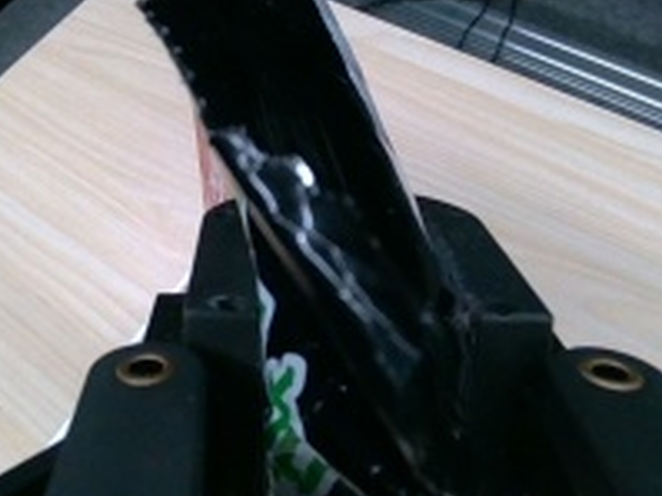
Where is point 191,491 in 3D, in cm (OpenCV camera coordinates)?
(-1.1, 1.9, 5.7)

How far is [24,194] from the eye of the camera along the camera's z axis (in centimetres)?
39.6

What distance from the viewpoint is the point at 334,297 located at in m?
0.08

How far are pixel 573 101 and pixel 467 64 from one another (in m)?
0.06

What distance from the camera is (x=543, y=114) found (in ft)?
1.32

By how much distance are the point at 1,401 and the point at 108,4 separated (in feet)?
0.88

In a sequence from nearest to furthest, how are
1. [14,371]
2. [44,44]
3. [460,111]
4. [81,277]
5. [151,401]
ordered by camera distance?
1. [151,401]
2. [14,371]
3. [81,277]
4. [460,111]
5. [44,44]

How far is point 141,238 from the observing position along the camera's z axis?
0.38m

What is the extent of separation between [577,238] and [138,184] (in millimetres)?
232

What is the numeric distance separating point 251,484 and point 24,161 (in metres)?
0.38

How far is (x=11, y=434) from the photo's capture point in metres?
0.33

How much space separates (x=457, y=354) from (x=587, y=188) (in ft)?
1.06

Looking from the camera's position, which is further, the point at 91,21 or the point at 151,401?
the point at 91,21

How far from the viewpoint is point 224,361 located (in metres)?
0.08

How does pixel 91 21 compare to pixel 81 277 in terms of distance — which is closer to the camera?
pixel 81 277

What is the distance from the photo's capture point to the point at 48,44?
45.1cm

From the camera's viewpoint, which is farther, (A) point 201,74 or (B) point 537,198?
(B) point 537,198

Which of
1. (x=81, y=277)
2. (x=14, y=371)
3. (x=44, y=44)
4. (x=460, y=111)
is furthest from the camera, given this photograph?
(x=44, y=44)

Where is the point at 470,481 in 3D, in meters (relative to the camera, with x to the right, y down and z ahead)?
(0.015, 0.026, 0.083)

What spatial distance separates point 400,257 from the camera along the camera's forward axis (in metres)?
0.09

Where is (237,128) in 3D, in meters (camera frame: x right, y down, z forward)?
(-0.011, -0.014, 0.086)

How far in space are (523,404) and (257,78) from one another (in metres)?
0.05

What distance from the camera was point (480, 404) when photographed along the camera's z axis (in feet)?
0.27
